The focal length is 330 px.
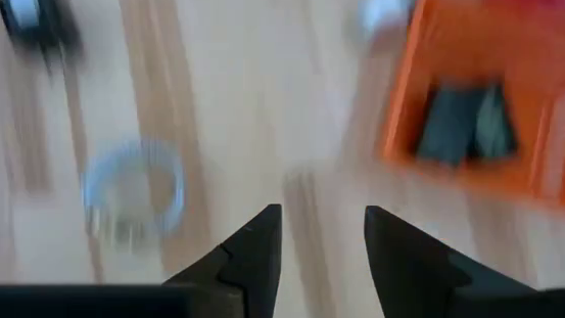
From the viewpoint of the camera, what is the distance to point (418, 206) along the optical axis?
237 mm

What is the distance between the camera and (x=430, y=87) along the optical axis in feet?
0.791

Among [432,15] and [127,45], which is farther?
[127,45]

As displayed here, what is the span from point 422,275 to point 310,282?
0.173 metres

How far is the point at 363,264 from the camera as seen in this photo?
0.758 ft

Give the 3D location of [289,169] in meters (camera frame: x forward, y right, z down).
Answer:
(0.234, 0.005, 0.007)

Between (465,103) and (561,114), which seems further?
(561,114)

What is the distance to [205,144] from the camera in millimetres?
232

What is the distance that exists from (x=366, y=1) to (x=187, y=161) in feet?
0.531

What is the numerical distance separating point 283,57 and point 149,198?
13.5cm

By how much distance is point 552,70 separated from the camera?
22.7 centimetres

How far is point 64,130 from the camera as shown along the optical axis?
0.743ft

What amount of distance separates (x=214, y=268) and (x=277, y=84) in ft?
0.621

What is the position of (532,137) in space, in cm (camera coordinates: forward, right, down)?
(24.4, 19.0, -1.6)

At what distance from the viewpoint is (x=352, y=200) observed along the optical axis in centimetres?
23.4

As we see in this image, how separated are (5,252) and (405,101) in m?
0.287

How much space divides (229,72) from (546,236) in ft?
0.870

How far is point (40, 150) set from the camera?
0.224 meters

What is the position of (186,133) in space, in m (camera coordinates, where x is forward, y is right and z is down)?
(0.231, -0.066, -0.018)

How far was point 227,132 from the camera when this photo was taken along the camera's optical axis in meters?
0.233
